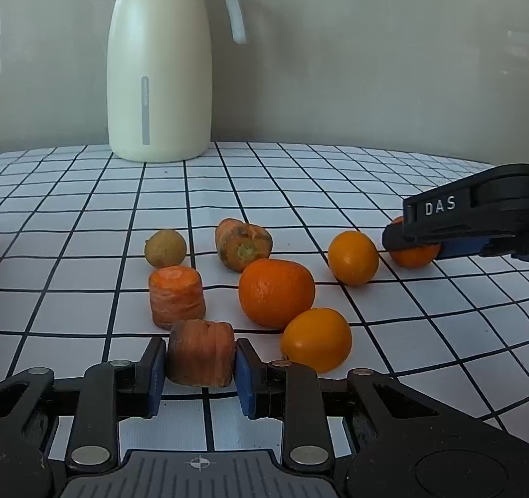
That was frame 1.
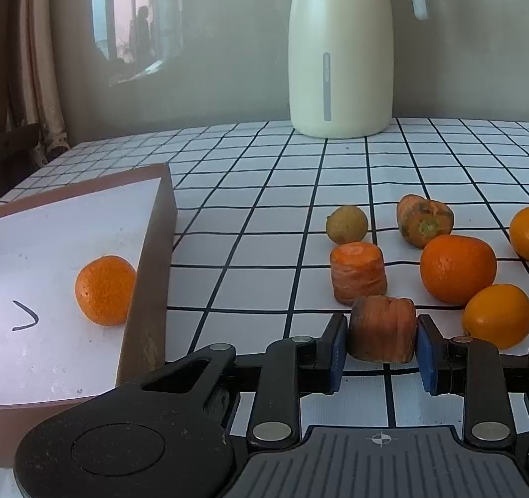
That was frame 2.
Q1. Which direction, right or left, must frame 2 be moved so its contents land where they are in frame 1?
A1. left

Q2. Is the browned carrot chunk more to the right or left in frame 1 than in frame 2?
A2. left

